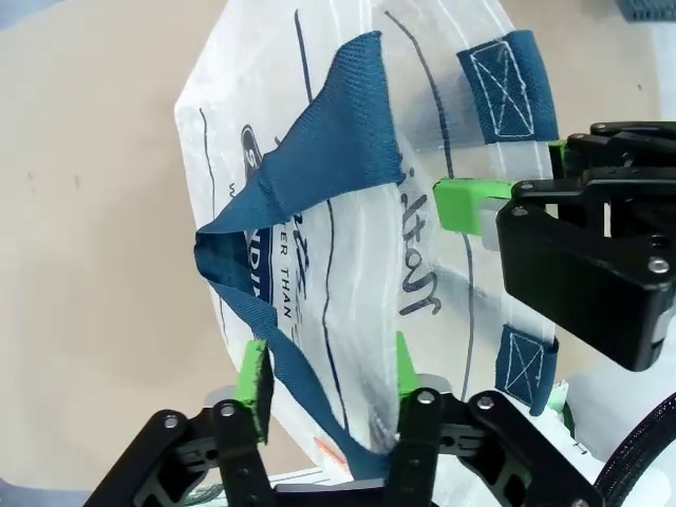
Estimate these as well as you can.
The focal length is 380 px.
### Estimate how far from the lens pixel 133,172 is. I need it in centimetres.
31.8 cm.

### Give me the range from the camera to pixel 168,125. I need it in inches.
12.3 in.

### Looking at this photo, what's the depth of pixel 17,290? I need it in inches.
12.4 in.

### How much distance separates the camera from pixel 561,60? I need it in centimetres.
37.3 cm.

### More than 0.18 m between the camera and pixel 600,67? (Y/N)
Y.

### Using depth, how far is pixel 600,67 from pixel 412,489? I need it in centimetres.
55.7 cm.

